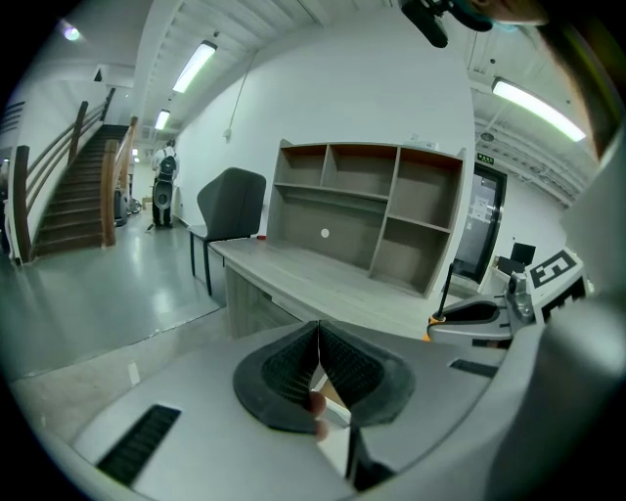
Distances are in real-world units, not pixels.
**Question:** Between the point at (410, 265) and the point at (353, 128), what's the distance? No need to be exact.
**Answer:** I'd say 741 millimeters.

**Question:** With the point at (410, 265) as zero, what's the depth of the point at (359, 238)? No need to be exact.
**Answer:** 113 millimeters more distance.

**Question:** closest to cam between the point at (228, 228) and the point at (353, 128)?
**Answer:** Going with the point at (353, 128).

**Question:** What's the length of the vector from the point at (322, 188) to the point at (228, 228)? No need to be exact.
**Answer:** About 570 millimeters.

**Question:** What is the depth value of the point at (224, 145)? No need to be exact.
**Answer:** Around 1241 millimeters.

